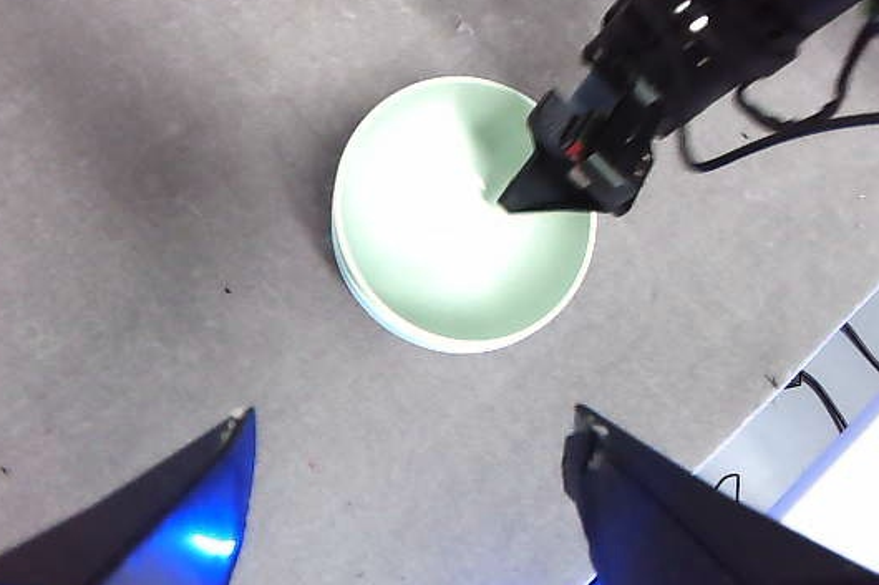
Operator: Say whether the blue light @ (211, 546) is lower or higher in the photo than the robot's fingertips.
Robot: Lower.
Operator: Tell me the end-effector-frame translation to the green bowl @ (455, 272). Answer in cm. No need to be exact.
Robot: Right by 2 centimetres; down by 8 centimetres; forward by 30 centimetres.
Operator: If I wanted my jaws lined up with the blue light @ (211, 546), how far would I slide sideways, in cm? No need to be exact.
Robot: Left by 3 centimetres.
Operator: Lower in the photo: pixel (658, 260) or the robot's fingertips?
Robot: The robot's fingertips.
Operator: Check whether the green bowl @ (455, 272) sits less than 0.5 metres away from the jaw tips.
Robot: Yes.
